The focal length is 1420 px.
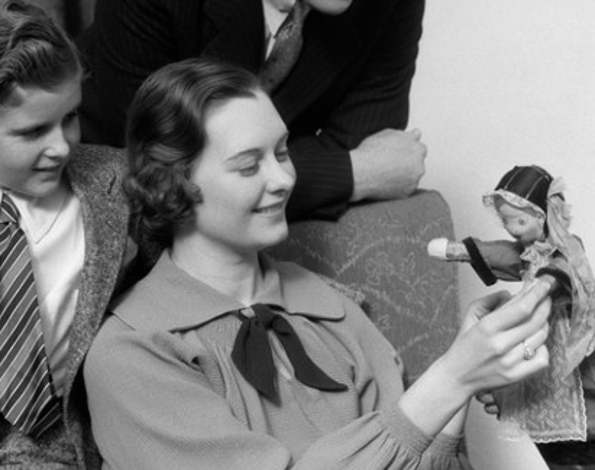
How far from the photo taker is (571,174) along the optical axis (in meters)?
3.76

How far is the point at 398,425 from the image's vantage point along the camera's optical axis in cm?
206

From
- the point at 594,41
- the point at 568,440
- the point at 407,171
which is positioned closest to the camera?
the point at 568,440

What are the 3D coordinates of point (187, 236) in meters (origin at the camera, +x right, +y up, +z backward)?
(-0.18, 0.00, -2.38)

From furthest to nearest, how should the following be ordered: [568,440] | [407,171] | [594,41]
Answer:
[594,41], [407,171], [568,440]

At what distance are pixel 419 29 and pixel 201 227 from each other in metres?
0.83

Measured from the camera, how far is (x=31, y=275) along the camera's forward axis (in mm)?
2318

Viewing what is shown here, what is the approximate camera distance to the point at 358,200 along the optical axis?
2771mm

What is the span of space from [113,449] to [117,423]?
57mm

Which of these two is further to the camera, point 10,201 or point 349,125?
point 349,125

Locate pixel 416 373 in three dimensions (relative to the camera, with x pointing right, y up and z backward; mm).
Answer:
(229, -268, -2748)

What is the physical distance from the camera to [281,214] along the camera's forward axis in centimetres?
232

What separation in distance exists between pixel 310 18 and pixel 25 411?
956 millimetres

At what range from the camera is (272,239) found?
7.54ft

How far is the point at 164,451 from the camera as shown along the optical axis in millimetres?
2132

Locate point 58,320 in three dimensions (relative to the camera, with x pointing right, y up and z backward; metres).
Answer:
(-0.39, -0.14, -2.35)

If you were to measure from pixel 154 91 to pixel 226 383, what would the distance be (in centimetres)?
50

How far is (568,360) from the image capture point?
2038 mm

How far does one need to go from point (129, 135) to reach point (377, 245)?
595mm

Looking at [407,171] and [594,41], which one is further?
[594,41]

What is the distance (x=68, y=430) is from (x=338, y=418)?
0.43 metres

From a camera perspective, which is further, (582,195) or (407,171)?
(582,195)

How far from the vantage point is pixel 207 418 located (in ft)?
6.99
